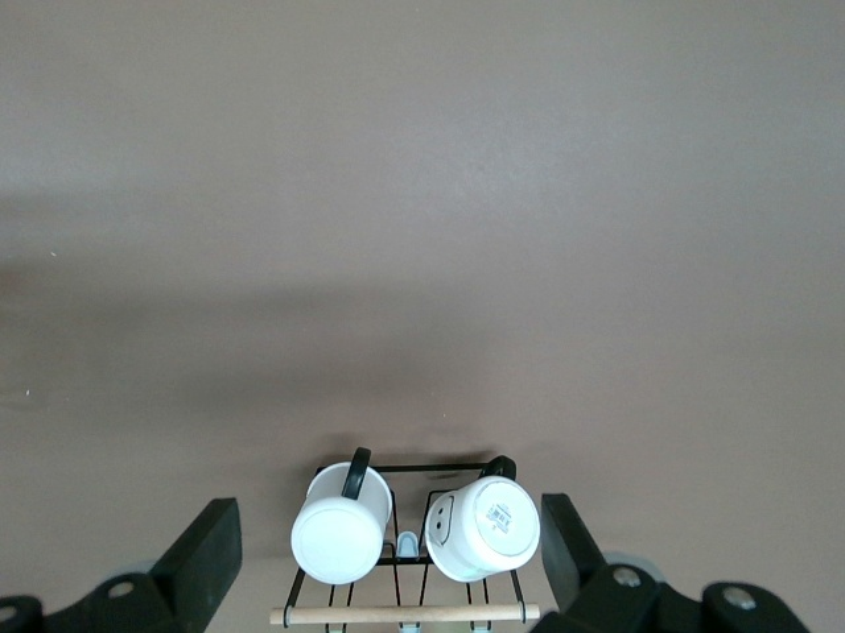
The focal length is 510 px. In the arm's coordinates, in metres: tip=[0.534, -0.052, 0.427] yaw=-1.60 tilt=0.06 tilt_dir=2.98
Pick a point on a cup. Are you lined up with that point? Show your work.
Cup: pixel (345, 514)
Spot straight below the gripper: (415, 304)
Offset right in the picture ≈ -0.067 m
Offset up in the picture ≈ -0.176 m
Picture right, in the arm's axes = (cos(yaw), sin(yaw)) = (cos(-1.60), sin(-1.60)) = (-0.029, -1.000)
Picture up, in the arm's axes = (-sin(yaw), cos(yaw)) = (1.000, -0.029)
Move = offset right · picture right + offset up · picture up = -0.067 · (-0.029, -1.000) + (-0.176) · (1.000, -0.029) = (-0.174, 0.072) m
New position = tip + move = (0.534, -0.052) + (-0.174, 0.072) = (0.360, 0.020) m
Distance to move = √((-0.174)² + 0.072²) = 0.188 m
Lined up (within 0.02 m)? 0.188 ≥ 0.02, so no
